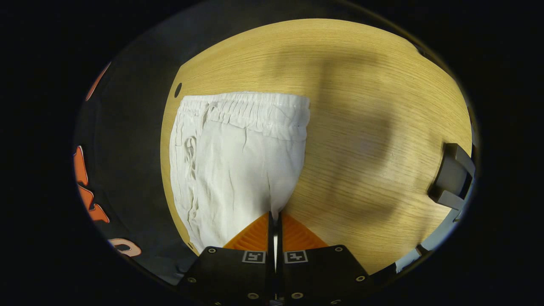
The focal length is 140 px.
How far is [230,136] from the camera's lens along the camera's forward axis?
0.155 metres

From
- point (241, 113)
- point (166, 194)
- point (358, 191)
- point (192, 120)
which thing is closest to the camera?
point (358, 191)

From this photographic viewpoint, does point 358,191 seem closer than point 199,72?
Yes

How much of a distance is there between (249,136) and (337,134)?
8.7cm

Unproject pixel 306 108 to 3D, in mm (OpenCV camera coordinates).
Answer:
(30, -48, 111)

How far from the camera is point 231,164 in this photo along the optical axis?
15.8 centimetres

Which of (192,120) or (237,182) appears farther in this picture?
(192,120)

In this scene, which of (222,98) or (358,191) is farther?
(222,98)

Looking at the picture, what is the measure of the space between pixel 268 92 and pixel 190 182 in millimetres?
234

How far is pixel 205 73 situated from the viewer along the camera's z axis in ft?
0.697

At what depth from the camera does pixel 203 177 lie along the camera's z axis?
0.192 metres

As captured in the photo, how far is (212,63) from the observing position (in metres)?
0.200

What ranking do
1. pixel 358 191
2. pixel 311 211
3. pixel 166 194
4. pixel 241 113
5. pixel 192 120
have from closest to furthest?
pixel 358 191, pixel 311 211, pixel 241 113, pixel 192 120, pixel 166 194

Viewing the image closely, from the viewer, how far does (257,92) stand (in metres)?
0.139

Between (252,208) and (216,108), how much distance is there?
15.8 cm

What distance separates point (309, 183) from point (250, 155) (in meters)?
0.068

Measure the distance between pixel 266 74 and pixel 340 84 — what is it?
0.283 feet

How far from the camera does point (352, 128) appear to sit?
0.306ft

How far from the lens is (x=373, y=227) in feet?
0.277

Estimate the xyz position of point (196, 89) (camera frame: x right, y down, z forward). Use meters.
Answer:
(-0.168, -0.167, 0.228)

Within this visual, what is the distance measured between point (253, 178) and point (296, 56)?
0.534 ft

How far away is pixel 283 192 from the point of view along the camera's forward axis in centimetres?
12.9

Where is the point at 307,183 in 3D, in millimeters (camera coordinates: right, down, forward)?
(32, 28, 119)
